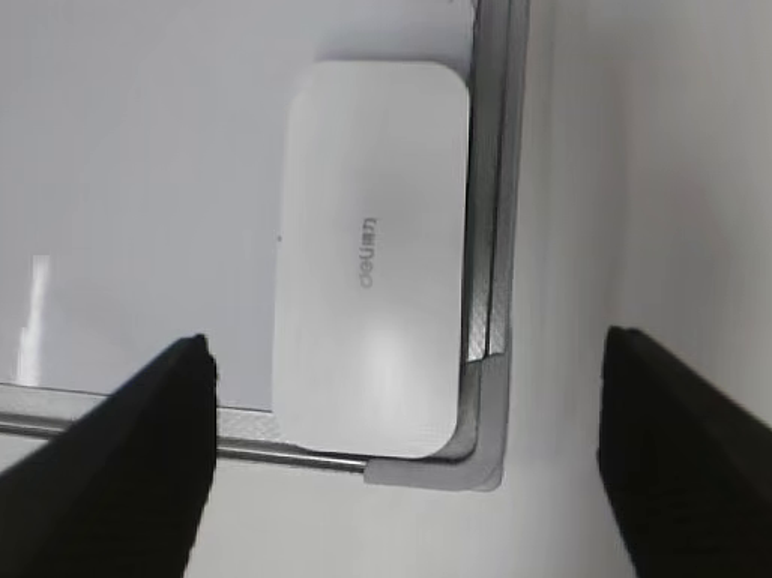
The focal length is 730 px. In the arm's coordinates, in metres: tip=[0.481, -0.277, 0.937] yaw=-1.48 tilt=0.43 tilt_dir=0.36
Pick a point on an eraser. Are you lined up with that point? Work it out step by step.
Eraser: at (370, 255)
Where the gripper would land: (442, 301)
Offset right in the image ≈ -0.024 m
Offset up in the image ≈ 0.015 m
Image right, in the arm's axes = (cos(yaw), sin(yaw)) = (cos(-1.48), sin(-1.48)) = (0.091, -0.996)
Image up, in the arm's axes = (-sin(yaw), cos(yaw)) = (0.996, 0.091)
Move = offset right · image right + offset up · image up = -0.024 · (0.091, -0.996) + 0.015 · (0.996, 0.091) = (0.013, 0.025) m
Goal = tip + move = (0.481, -0.277) + (0.013, 0.025) = (0.494, -0.252) m
Length of the move = √(0.013² + 0.025²) = 0.028 m
Lined up (within 0.02 m)? 0.028 ≥ 0.02, so no
